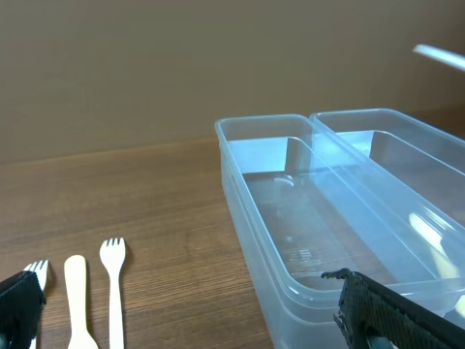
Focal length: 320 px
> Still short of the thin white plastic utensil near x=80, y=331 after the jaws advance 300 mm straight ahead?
no
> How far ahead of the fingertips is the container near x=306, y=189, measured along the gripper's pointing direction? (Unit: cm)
33.3 cm
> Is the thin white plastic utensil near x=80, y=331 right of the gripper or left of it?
left
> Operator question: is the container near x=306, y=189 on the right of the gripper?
yes
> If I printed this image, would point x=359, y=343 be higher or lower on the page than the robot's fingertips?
lower
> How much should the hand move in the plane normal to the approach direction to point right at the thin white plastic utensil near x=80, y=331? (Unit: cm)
9.7 cm left and 17.1 cm down
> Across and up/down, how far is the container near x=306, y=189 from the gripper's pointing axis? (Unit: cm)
16.7 cm right and 14.8 cm down
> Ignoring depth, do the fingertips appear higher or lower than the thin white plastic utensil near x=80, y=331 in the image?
higher
